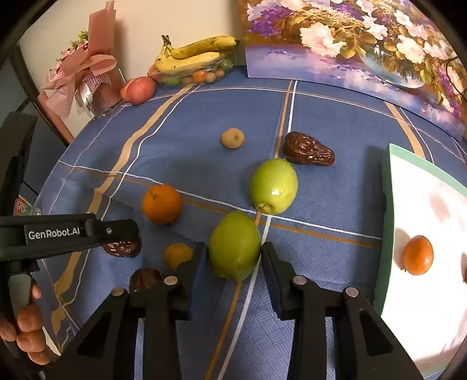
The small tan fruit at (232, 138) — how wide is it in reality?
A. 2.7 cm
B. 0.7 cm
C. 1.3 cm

A

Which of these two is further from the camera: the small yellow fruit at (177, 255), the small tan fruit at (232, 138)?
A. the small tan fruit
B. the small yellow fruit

A

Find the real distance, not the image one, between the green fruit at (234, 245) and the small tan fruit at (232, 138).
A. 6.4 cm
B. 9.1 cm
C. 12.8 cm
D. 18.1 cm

C

